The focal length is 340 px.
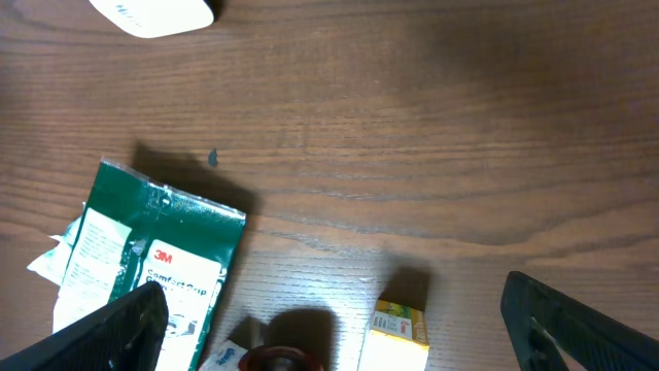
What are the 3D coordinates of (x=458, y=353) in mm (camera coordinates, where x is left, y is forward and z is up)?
(-101, 252, -129)

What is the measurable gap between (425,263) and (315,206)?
0.10 metres

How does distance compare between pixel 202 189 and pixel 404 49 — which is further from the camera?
pixel 202 189

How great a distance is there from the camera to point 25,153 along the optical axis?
34.6cm

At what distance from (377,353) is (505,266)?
115mm

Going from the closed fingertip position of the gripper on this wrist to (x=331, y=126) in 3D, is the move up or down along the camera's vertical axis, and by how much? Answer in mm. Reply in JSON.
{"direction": "up", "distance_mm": 82}

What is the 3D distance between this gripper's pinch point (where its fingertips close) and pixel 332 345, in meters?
0.20

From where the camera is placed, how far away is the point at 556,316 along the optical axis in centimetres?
7.3

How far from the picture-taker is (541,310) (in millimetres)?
78

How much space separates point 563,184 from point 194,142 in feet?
0.98

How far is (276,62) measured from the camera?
0.933ft

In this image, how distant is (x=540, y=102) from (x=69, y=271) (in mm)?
396

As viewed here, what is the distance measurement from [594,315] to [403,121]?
8.19 inches

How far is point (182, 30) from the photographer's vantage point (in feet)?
0.98

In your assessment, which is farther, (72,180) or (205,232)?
(72,180)

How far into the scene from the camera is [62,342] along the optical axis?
0.06 meters

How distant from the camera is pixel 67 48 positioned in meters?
0.33

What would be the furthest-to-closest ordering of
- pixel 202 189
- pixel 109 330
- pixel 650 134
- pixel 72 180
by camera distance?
pixel 72 180
pixel 202 189
pixel 650 134
pixel 109 330

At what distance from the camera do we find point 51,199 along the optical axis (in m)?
0.34

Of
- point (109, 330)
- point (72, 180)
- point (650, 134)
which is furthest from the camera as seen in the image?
point (72, 180)

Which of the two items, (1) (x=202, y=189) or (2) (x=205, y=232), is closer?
(2) (x=205, y=232)

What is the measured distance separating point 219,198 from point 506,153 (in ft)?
0.77

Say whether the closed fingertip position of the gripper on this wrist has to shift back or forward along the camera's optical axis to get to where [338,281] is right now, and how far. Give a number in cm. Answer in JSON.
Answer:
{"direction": "forward", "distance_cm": 17.8}

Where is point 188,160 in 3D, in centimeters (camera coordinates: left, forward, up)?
(12.5, 30.3, 2.2)

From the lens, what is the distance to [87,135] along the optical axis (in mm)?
329

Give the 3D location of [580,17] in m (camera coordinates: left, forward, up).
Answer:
(-0.179, 0.233, 0.118)

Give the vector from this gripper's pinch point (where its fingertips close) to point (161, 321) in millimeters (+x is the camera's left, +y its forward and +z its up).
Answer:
(47, -1, -4)
